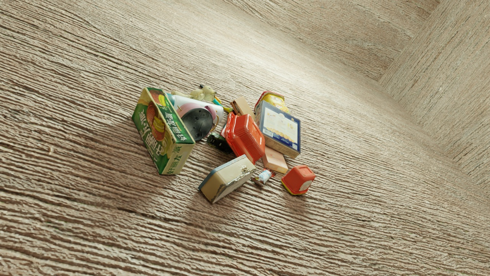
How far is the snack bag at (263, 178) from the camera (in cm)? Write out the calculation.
Edge pixels: (255, 183), (271, 170)
True size across the view ~ 6.4 cm
Size in the image = sqrt((271 - 255)**2 + (183 - 170)**2) = 21 px
Focal length ~ 350 px
Distance from the camera = focal length * true size / size in the image = 350 * 6.4 / 21 = 106.7 cm
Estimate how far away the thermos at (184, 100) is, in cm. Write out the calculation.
Edge pixels: (169, 99), (223, 115)
True size across the view ~ 18.9 cm
Size in the image = sqrt((223 - 169)**2 + (115 - 99)**2) = 56 px
Distance from the camera = focal length * true size / size in the image = 350 * 18.9 / 56 = 118.1 cm
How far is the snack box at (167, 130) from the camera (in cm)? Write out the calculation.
Edge pixels: (142, 89), (182, 168)
True size across the view ~ 23.8 cm
Size in the image = sqrt((182 - 142)**2 + (168 - 89)**2) = 89 px
Distance from the camera = focal length * true size / size in the image = 350 * 23.8 / 89 = 93.6 cm
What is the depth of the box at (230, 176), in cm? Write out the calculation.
Edge pixels: (202, 193), (251, 162)
True size across the view ~ 15.6 cm
Size in the image = sqrt((251 - 202)**2 + (193 - 162)**2) = 58 px
Distance from the camera = focal length * true size / size in the image = 350 * 15.6 / 58 = 94.1 cm
